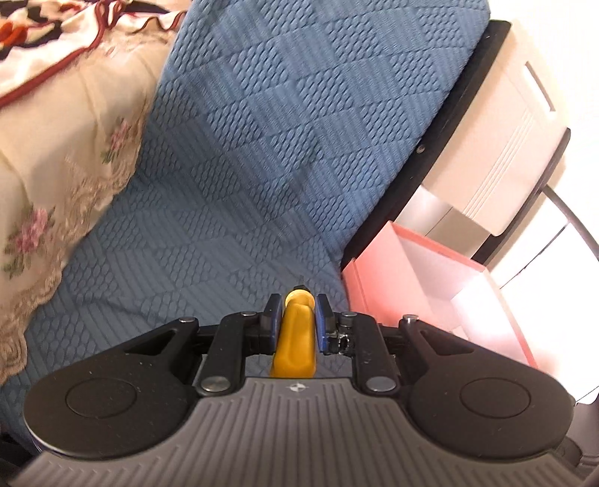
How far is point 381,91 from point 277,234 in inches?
10.34

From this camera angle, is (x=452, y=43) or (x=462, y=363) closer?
(x=462, y=363)

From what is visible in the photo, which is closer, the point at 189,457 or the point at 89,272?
the point at 189,457

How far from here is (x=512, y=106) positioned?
1.095 feet

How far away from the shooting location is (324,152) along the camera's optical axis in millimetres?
386

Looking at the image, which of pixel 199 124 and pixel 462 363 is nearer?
pixel 462 363

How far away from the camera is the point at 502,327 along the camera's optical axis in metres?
0.44

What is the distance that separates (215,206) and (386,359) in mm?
391

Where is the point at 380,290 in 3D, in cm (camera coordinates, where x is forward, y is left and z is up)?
(37.3, -11.2, -7.5)

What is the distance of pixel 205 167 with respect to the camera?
384 mm

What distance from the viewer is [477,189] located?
0.43 m

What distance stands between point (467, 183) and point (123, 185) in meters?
0.54

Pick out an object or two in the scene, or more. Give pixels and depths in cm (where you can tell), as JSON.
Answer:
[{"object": "floral lace-trimmed cover", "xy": [49, 210]}, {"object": "pink box", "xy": [408, 270], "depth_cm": 33.5}, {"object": "yellow-handled screwdriver", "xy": [296, 339]}, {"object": "blue quilted sofa seat", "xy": [210, 240], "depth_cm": 37.7}, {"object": "white cabinet", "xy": [502, 142], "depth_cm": 37.5}]

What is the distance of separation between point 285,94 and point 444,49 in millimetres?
240

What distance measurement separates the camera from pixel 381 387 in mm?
59

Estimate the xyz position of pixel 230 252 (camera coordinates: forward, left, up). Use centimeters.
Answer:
(38.0, 9.6, -2.2)

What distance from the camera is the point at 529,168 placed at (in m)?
0.42

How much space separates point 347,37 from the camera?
0.29m
